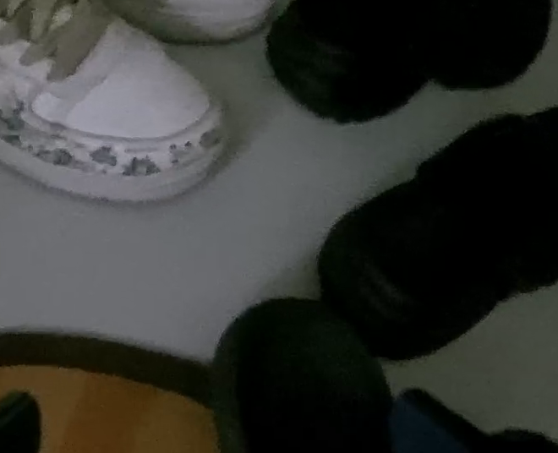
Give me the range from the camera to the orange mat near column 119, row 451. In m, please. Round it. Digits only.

0.31

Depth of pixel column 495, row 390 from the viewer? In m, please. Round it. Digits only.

0.36

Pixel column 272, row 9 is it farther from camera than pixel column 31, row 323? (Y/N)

Y

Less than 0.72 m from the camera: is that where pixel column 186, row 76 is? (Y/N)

Y

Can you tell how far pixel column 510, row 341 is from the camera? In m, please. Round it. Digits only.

0.38

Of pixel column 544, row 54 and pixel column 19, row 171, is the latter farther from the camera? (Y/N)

N

